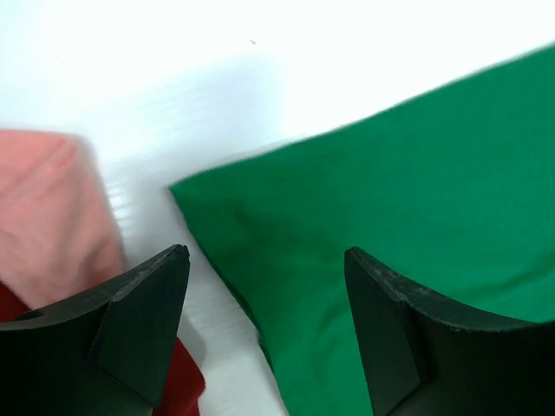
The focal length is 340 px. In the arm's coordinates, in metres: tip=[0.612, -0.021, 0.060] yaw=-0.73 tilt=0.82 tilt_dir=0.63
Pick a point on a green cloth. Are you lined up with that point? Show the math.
Green cloth: pixel (438, 184)
Going straight down, the gripper lands at: (254, 236)
Gap right in the image: about 0.113 m
Gap up in the image: about 0.028 m
Image right, in the arm's axes = (cos(yaw), sin(yaw)) = (cos(-0.73), sin(-0.73)) = (0.745, -0.667)
Image up, in the arm's axes = (-sin(yaw), cos(yaw)) = (0.667, 0.745)
Move = gap right * image right + gap up * image up = 0.113 * (0.745, -0.667) + 0.028 * (0.667, 0.745) = (0.103, -0.055) m
Target = tip + move = (0.612, -0.021) + (0.103, -0.055) = (0.715, -0.076) m
Length of the move = sqrt(0.103^2 + (-0.055)^2) = 0.117 m
Lined up (within 0.02 m)? 0.117 >= 0.02, so no
